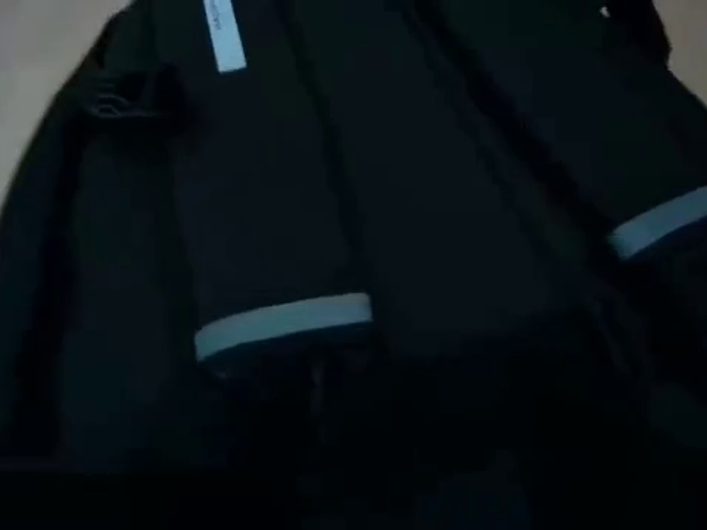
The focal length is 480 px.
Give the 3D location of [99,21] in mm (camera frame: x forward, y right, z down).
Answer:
(385, -208, -199)

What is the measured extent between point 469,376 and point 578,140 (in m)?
0.105

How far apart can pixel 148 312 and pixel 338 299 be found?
7.8 cm

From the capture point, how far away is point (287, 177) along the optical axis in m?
0.204

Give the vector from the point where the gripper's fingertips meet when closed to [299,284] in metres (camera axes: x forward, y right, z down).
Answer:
(0.073, -0.029, -0.013)

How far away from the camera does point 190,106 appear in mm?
221

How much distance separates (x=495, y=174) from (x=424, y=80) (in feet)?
0.192

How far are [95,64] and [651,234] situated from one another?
0.255 m

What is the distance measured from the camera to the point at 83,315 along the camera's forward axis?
19.1 cm

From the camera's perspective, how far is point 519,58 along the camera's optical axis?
21.3 centimetres

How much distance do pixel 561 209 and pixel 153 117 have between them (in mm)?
178

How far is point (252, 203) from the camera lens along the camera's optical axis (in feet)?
0.656

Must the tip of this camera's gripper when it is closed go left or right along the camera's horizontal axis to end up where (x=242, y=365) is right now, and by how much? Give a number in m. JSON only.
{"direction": "left", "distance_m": 0.050}

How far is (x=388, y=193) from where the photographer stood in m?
0.196

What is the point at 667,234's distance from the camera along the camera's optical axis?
0.554 feet

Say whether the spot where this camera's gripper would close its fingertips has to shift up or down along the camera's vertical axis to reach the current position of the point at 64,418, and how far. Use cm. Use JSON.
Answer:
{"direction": "down", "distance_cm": 3.8}

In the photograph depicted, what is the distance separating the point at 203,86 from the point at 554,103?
158 mm

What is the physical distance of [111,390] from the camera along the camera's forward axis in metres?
0.179

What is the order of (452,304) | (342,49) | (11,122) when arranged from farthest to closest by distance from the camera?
(11,122) > (342,49) > (452,304)

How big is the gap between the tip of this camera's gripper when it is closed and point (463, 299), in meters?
0.072

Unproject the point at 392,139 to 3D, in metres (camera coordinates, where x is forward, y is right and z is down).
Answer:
(0.207, 0.017, -0.054)

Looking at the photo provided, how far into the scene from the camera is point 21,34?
1.280 ft

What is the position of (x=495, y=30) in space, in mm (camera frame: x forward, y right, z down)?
(221, 65, -108)

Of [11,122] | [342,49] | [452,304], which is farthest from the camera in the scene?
[11,122]

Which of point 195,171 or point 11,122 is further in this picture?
point 11,122

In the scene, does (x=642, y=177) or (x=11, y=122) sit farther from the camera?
(x=11, y=122)

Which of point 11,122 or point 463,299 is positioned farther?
point 11,122
